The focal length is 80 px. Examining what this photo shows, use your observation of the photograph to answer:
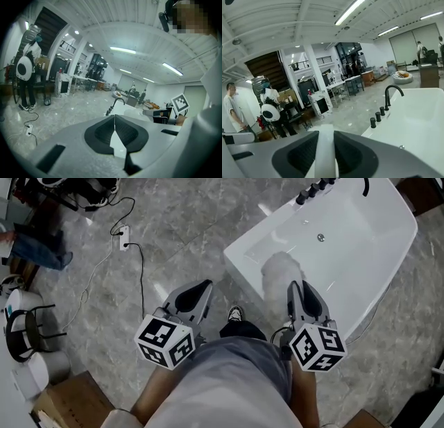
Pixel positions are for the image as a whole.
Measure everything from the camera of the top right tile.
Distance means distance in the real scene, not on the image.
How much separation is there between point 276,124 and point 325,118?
135.0 cm

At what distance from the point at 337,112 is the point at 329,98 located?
613mm

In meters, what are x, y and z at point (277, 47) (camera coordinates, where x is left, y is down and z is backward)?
(1.763, -1.387, -2.005)

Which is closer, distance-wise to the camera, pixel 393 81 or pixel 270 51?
pixel 270 51

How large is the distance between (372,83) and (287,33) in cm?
446.0

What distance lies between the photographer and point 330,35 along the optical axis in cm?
309.4

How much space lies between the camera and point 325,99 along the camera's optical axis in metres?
2.313

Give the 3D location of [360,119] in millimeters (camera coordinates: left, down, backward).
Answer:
(-631, 676, -1613)

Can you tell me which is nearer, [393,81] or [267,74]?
[267,74]

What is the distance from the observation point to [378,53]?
4.612 meters

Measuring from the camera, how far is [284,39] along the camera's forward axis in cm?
207.8

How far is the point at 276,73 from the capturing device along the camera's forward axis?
3056mm

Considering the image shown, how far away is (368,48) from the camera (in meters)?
4.880

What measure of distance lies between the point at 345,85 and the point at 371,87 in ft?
4.956

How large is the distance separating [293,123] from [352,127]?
79.06 inches

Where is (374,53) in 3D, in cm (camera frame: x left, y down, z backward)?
(-284.8, -241.5, -479.1)

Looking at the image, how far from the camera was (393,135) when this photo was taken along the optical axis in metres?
0.464

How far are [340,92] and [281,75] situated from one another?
2.965 metres

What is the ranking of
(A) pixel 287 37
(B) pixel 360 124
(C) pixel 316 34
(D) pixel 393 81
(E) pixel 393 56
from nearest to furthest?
1. (B) pixel 360 124
2. (A) pixel 287 37
3. (C) pixel 316 34
4. (D) pixel 393 81
5. (E) pixel 393 56

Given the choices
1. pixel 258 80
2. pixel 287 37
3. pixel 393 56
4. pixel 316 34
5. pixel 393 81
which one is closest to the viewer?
pixel 258 80

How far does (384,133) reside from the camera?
494 mm

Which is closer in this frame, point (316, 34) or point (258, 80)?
point (258, 80)

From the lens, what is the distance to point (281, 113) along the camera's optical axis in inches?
53.39
